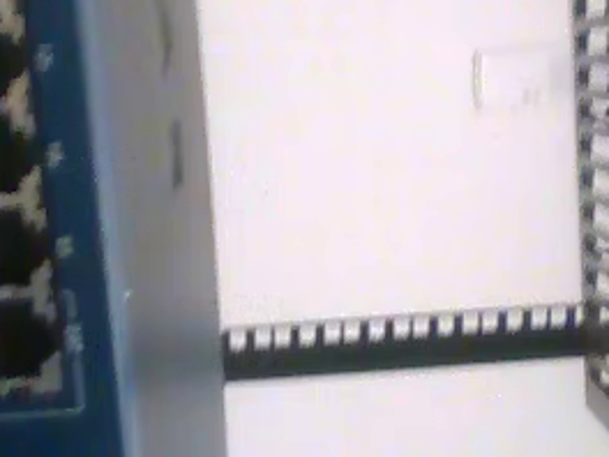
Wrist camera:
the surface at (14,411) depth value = 0.214 m
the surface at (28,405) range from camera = 0.214 m
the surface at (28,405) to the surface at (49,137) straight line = 0.040 m
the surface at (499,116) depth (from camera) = 3.014 m
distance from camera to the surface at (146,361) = 0.241 m
